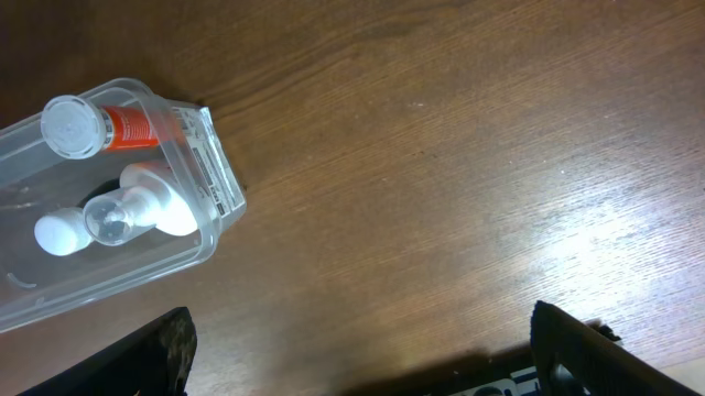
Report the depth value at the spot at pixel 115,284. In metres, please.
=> 0.269 m
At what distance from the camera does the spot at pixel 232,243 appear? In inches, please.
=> 13.9 in
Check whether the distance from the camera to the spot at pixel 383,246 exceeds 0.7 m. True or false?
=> false
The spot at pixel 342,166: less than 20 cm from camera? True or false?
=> false
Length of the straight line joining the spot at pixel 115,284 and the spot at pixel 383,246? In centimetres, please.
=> 22.3 cm
